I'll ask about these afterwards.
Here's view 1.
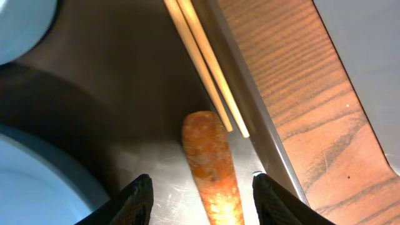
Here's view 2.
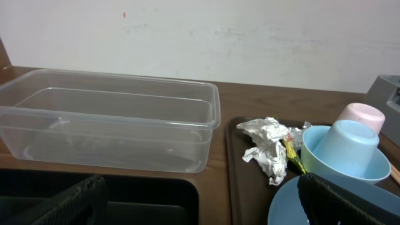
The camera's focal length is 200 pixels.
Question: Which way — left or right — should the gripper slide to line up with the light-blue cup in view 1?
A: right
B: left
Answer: B: left

